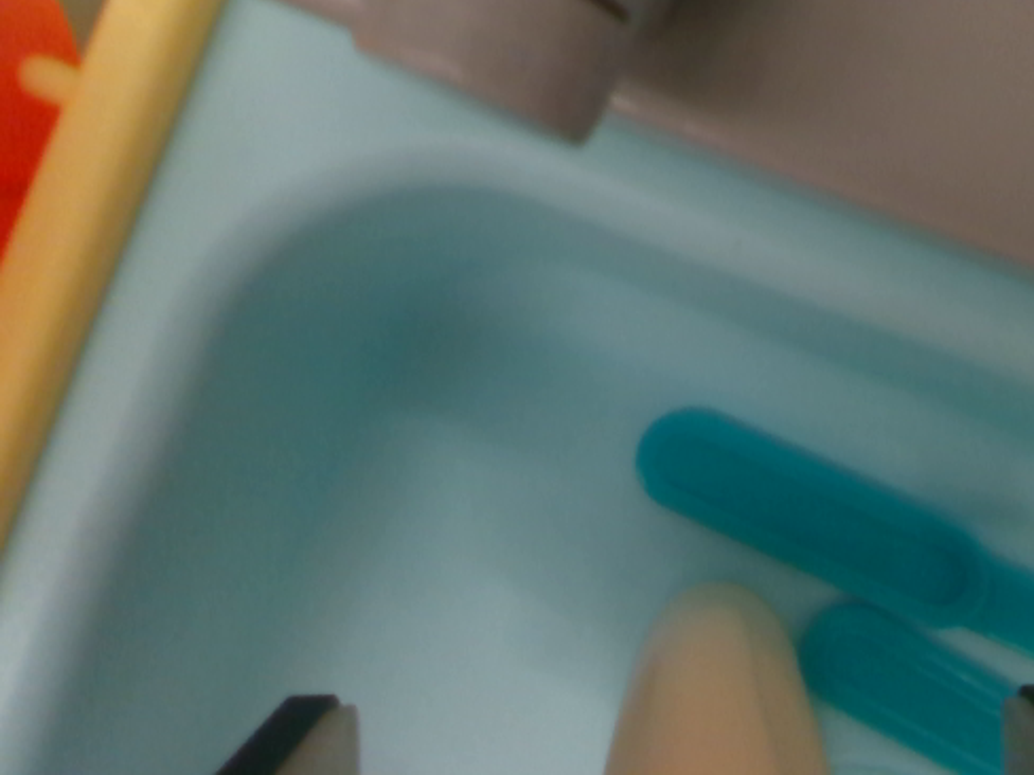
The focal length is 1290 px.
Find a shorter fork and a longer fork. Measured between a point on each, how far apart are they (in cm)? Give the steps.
Shorter fork: pixel (912, 687), depth ≈ 18.6 cm
Longer fork: pixel (933, 564), depth ≈ 18.7 cm
Difference in the image plane ≈ 1.7 cm
Depth difference = 18.7 − 18.6 = 0.1 cm
Straight-line distance = √(difference in the image plane² + depth difference²) = √(1.7² + 0.1²) = 1.7 cm
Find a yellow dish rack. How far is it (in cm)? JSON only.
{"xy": [130, 32], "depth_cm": 12.9}
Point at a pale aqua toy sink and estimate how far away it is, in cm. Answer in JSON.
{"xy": [318, 394], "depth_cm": 16.7}
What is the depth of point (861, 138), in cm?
11.6
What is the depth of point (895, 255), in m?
0.13
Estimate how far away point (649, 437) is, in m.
0.19
